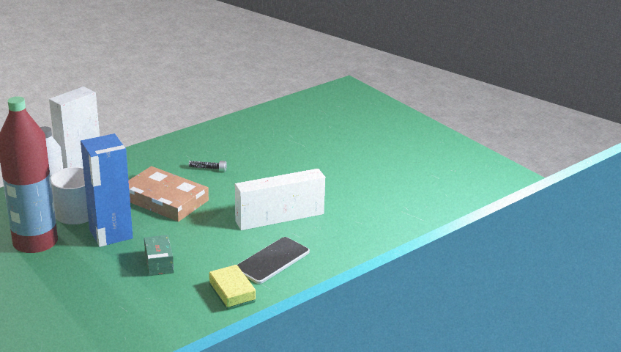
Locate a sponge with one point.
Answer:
(232,287)

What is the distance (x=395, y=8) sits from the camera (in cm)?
436.1

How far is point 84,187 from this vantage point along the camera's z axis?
1.981 meters

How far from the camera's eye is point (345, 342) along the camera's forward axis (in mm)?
1444

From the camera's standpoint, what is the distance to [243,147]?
2311mm

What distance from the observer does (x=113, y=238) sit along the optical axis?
1.951 meters

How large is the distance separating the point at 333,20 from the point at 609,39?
1.328 meters

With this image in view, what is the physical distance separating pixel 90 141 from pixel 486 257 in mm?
793

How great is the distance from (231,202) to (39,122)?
6.346 ft

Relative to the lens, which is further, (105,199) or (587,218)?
(105,199)

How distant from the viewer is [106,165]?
186.5 centimetres

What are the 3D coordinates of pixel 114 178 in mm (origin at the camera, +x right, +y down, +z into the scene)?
(-377, 5, 1887)

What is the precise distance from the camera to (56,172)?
2.022m

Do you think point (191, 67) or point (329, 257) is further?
point (191, 67)

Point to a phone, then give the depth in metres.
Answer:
[272,259], 1.910 metres

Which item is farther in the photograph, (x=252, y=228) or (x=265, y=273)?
(x=252, y=228)

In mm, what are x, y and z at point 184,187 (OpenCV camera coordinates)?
(-268, 24, 2084)

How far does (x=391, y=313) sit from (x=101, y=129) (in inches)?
98.00

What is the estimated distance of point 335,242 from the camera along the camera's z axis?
6.504 ft
